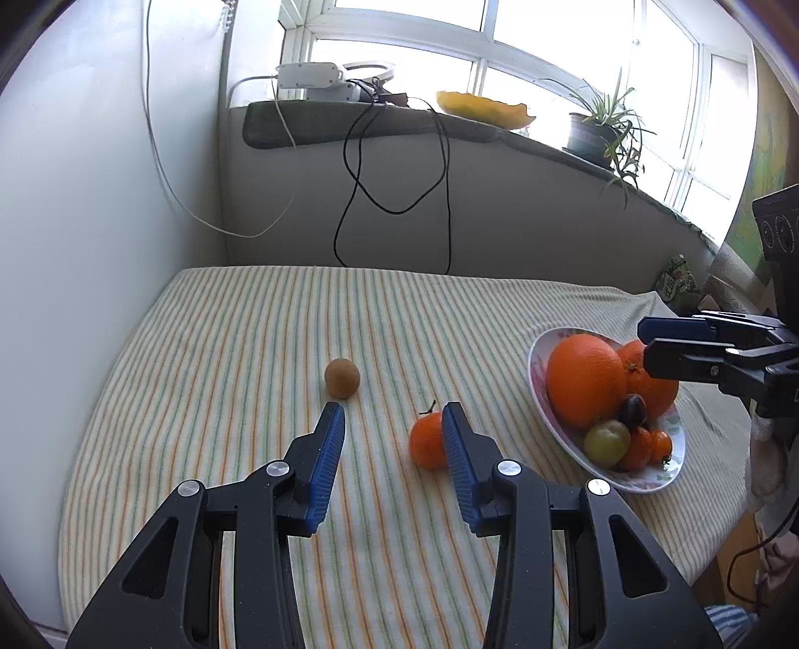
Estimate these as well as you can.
(1) Camera's view: is leftward or rightward the way to push the small round brown fruit seen at [342, 377] so it ends up touching the plant?
Solution: rightward
(2) If this image loads line by line from the top down, which of the plant or the small round brown fruit seen at [342, 377] appears on screen first?
Solution: the plant
(3) If I flick the plant sideways toward whichever left-or-right border of the image is closest, does it go left or right?
Solution: right
(4) If the small round brown fruit seen at [342, 377] is ranked as more distant from the camera than the plant, is that ranking correct or wrong?
Solution: wrong
